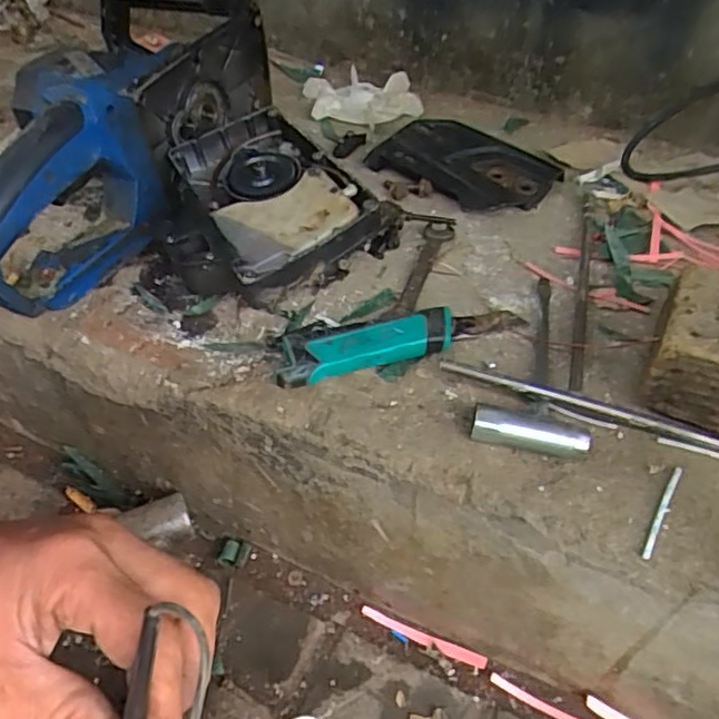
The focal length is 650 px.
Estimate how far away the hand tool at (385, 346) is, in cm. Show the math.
Edge pixels: (275, 378), (526, 321)
Actual span across the view ≈ 18.0 cm
Span in pixels = √((526 − 275)² + (378 − 321)²) = 257 px
Distance from the camera = focal length × actual span / span in pixels = 650 × 18.0 / 257 = 45.5 cm
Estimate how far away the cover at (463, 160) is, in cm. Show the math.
Edge pixels: (391, 135), (542, 199)
Actual span across the view ≈ 16.1 cm
Span in pixels = √((542 − 391)² + (199 − 135)²) = 164 px
Distance from the camera = focal length × actual span / span in pixels = 650 × 16.1 / 164 = 63.8 cm
